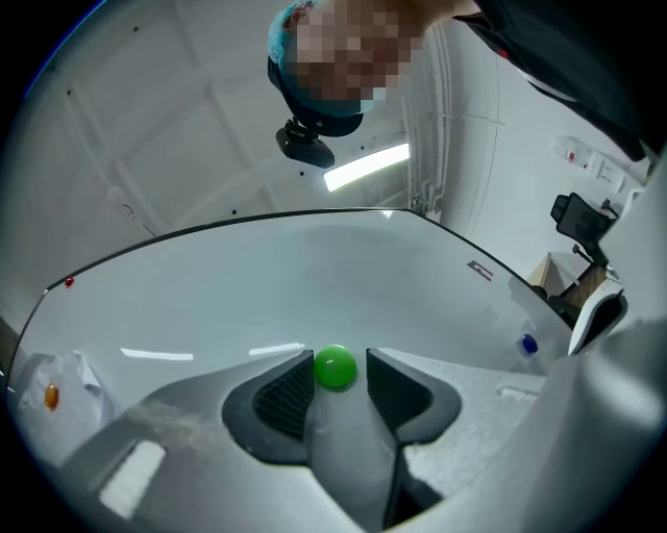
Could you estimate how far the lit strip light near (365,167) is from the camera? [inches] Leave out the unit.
57.8

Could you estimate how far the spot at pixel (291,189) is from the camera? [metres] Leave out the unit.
2.045

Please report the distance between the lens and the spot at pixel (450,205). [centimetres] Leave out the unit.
264.7

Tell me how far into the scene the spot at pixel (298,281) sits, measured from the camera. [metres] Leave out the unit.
0.176

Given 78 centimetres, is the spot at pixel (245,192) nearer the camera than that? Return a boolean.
false

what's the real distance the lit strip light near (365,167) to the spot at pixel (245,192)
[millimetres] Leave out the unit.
1532

